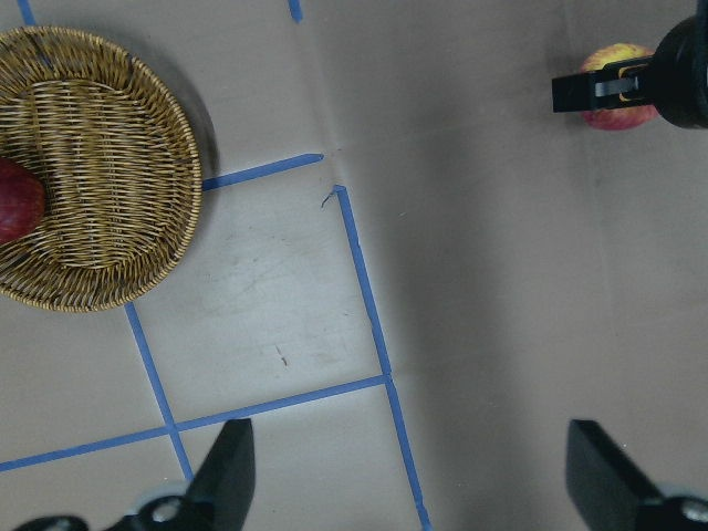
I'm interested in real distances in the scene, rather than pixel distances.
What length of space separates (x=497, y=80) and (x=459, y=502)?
0.440 m

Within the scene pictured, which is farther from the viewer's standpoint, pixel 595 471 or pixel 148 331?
pixel 148 331

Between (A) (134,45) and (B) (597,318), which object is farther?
(B) (597,318)

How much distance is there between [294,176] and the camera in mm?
488

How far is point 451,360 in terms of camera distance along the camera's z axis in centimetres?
52.6

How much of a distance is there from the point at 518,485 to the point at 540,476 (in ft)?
0.084

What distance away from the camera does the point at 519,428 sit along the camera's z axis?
54.2 cm

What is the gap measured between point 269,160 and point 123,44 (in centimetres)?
16.6

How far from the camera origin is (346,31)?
0.462m

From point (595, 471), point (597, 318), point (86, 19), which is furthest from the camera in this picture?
point (597, 318)

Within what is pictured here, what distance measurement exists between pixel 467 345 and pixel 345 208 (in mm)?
187

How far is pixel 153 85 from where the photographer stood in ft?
1.430

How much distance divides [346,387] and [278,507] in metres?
0.160

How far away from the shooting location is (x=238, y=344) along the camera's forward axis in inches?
20.53

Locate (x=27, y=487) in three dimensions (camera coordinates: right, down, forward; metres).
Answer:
(-0.362, 0.243, 0.554)

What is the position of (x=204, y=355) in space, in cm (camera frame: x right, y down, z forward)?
(-15.9, 9.4, 52.4)

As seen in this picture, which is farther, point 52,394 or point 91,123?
point 52,394

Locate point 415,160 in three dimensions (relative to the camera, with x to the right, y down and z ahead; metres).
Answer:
(0.053, -0.098, 0.486)

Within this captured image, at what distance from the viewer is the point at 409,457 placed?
0.548 m

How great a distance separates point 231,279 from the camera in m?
0.508

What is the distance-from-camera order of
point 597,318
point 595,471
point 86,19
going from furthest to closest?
point 597,318 → point 86,19 → point 595,471

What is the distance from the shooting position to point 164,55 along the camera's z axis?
466mm

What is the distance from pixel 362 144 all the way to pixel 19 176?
303 millimetres
